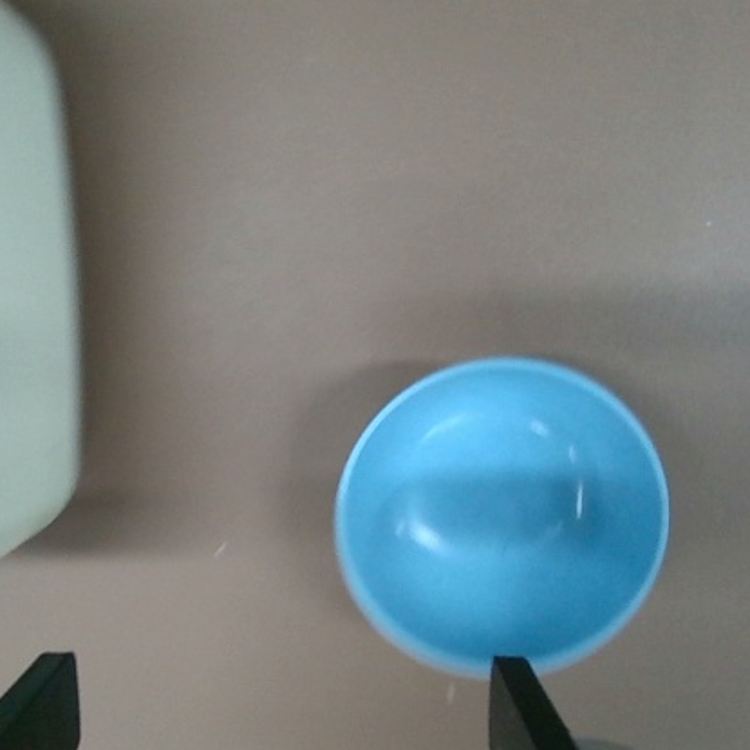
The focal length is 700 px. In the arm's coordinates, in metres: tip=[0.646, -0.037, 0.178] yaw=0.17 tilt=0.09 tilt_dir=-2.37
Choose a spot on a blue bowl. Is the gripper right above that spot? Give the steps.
Blue bowl: at (499, 519)
Spot straight below the gripper: (333, 509)
Offset right in the picture ≈ 0.078 m
Offset up in the picture ≈ -0.001 m
Picture right, in the arm's axes = (cos(yaw), sin(yaw)) = (cos(0.17), sin(0.17)) = (0.986, 0.169)
Picture up, in the arm's axes = (-sin(yaw), cos(yaw)) = (-0.169, 0.986)
Move = offset right × picture right + offset up × picture up = 0.078 × (0.986, 0.169) + (-0.001) × (-0.169, 0.986) = (0.077, 0.012) m
Goal = tip + move = (0.646, -0.037) + (0.077, 0.012) = (0.723, -0.025) m
Length of the move = √(0.077² + 0.012²) = 0.078 m
Lined up (within 0.02 m)? 0.078 ≥ 0.02, so no
